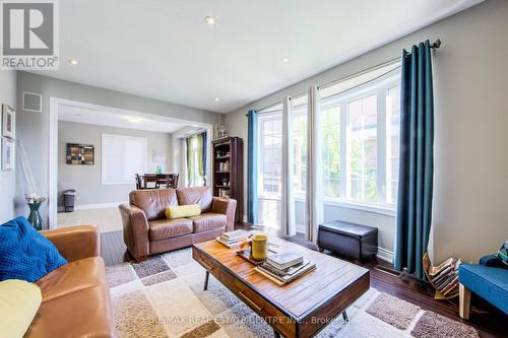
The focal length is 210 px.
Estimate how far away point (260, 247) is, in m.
1.611
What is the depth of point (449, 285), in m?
1.777
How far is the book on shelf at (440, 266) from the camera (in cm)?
192.5
